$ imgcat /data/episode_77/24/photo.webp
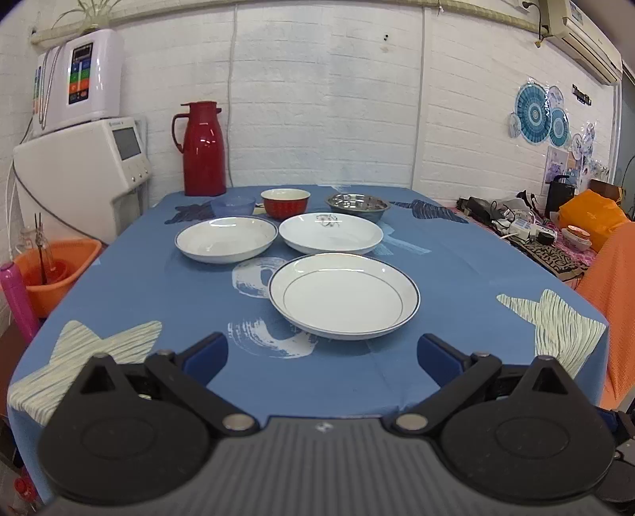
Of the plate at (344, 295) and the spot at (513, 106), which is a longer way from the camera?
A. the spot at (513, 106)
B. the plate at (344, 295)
A

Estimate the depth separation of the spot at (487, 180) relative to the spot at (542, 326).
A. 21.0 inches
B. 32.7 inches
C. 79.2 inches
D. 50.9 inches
B

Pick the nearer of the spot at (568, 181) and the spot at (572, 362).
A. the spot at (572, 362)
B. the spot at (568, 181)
A

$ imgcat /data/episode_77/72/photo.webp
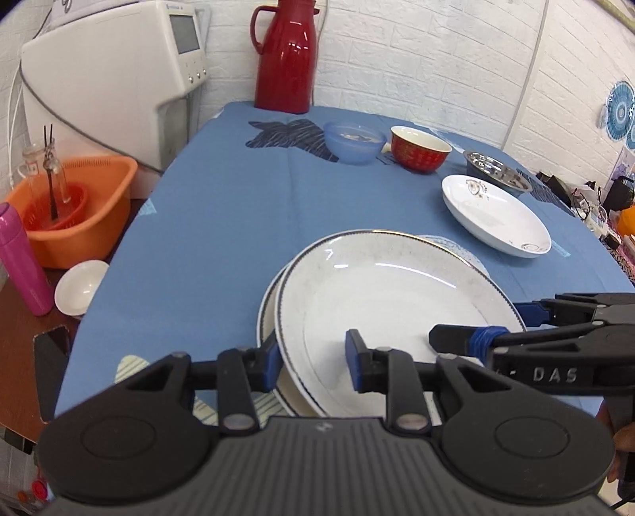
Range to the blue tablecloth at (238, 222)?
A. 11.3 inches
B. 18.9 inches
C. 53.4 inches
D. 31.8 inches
A

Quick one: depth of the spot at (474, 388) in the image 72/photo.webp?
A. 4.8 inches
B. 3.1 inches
B

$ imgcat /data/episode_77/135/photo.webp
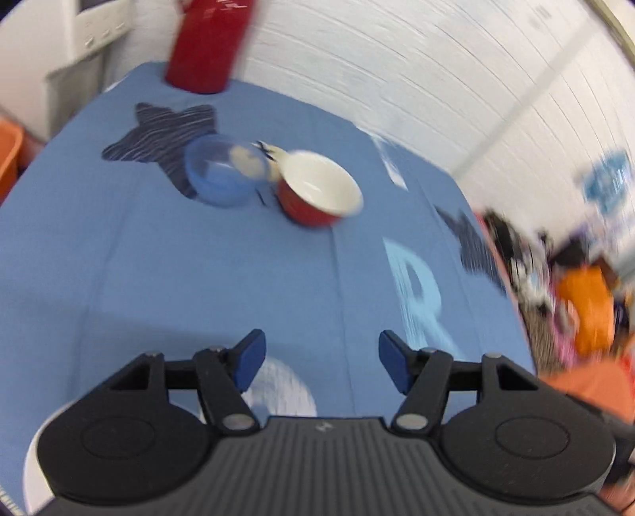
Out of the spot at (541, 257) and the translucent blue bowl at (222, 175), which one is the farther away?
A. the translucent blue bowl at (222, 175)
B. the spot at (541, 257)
B

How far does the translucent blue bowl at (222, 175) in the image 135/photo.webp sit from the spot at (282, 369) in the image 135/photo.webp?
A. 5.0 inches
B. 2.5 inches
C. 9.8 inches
C

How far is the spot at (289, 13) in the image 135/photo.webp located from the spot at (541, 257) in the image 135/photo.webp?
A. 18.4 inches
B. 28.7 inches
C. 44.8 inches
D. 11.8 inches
C

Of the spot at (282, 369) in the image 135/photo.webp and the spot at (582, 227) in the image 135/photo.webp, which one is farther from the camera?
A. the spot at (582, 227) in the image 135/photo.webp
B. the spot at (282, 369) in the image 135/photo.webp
A

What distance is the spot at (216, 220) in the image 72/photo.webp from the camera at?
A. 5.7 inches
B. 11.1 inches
B

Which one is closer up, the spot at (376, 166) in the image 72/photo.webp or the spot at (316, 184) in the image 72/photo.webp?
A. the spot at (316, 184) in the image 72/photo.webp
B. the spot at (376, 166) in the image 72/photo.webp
A

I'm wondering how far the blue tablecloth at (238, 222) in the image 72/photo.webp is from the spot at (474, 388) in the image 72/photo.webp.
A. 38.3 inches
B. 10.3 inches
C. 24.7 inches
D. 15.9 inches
B

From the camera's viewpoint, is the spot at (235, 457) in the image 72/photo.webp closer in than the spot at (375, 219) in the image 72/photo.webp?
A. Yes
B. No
A

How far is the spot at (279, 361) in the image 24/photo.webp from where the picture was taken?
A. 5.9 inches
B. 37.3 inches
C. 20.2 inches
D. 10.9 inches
D

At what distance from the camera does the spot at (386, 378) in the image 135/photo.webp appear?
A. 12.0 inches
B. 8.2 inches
A

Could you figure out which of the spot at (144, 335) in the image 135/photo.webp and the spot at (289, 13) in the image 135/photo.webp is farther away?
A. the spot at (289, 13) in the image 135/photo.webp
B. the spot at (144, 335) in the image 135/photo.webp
A

